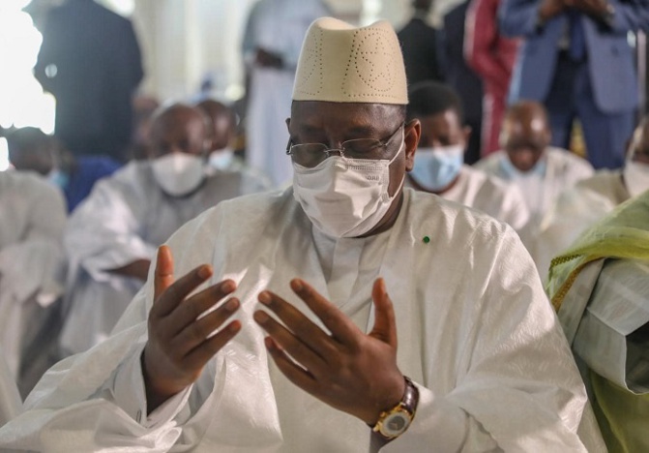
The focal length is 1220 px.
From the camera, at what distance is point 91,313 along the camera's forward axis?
618cm

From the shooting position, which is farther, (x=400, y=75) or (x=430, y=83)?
(x=430, y=83)

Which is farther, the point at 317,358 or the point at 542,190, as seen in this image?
the point at 542,190

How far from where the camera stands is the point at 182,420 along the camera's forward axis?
2881 millimetres

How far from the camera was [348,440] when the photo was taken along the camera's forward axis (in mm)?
2953

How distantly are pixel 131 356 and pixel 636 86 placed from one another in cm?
515

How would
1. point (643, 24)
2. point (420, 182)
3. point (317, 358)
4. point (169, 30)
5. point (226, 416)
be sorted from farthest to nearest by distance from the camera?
1. point (169, 30)
2. point (643, 24)
3. point (420, 182)
4. point (226, 416)
5. point (317, 358)

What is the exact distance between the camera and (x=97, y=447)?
2.77 meters

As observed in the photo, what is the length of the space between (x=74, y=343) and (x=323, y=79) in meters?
3.42

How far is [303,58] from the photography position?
127 inches

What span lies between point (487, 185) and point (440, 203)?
2.58 meters

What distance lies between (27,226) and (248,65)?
3.60 metres

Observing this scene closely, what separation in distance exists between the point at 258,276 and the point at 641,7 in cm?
456

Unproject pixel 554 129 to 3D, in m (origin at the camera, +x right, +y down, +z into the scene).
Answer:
(1.45, -0.61, 7.68)

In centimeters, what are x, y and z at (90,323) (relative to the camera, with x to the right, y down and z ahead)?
(-118, 49, 615)

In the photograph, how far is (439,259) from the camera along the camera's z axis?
10.2 ft

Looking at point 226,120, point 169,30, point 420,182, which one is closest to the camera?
point 420,182

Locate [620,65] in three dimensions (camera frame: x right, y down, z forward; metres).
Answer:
(1.72, -0.93, 7.09)

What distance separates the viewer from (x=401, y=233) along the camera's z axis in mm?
3207

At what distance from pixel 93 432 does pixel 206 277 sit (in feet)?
1.90

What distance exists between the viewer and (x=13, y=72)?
10.5 metres

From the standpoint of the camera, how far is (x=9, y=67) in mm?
10461

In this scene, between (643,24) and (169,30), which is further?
(169,30)
